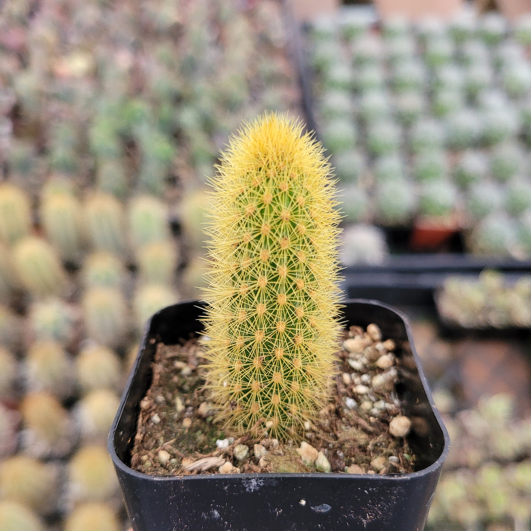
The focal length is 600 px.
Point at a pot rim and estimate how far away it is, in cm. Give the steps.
Pixel: (279, 476)
Endpoints: (109, 431), (441, 420)
Size in pixels = sqrt((441 - 109)^2 + (431 - 420)^2) = 332 px
Actual size ≈ 5.8 cm
Depth = focal length * actual size / size in pixels = 600 * 5.8 / 332 = 10.5 cm
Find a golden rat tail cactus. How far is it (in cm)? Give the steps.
Pixel: (273, 281)
Endpoints: (270, 435), (273, 113)
Size in pixels = sqrt((273 - 270)^2 + (435 - 113)^2) = 322 px
Actual size ≈ 6.0 cm
Depth = focal length * actual size / size in pixels = 600 * 6.0 / 322 = 11.2 cm
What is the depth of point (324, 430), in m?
0.127
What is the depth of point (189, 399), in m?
0.135
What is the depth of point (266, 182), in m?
0.107
